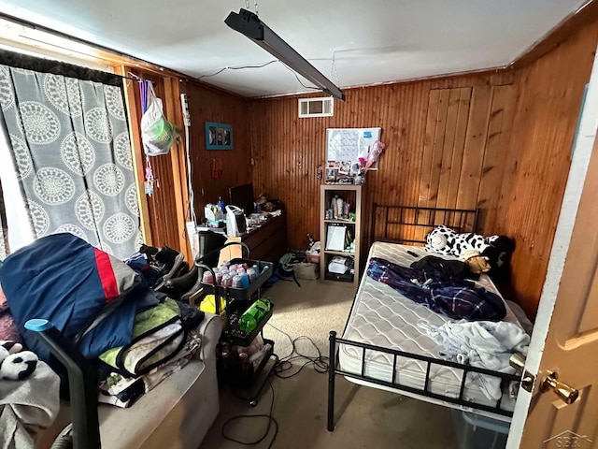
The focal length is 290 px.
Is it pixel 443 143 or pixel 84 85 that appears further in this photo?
pixel 443 143

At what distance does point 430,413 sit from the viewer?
5.91 feet

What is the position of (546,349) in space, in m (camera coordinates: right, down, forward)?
(0.65, 0.33, 0.77)

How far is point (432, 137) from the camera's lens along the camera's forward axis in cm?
321

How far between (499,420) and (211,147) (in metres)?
3.26

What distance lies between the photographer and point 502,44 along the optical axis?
6.86 ft

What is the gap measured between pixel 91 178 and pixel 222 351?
1.59 m

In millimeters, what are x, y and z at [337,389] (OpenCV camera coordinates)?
(265, 1127, 1989)

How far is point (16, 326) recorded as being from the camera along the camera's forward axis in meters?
1.31

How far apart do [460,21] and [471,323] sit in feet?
5.67

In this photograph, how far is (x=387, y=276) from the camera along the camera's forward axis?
2.39 meters

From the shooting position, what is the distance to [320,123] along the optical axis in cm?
367

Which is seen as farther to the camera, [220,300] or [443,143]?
[443,143]

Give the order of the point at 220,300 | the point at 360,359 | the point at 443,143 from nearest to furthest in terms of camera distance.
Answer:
the point at 360,359 → the point at 220,300 → the point at 443,143

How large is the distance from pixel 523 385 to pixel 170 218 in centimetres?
290

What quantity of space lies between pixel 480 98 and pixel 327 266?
7.89 feet

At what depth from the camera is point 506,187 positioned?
2809mm

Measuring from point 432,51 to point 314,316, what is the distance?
2.47 m

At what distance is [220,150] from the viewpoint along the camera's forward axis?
3.45 metres

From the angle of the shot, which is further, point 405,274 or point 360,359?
point 405,274

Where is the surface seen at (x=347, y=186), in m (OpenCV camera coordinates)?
(0.53, -0.42, 3.23)

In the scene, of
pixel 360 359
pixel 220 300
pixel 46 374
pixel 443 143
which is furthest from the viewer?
pixel 443 143

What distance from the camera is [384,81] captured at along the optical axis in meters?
3.18
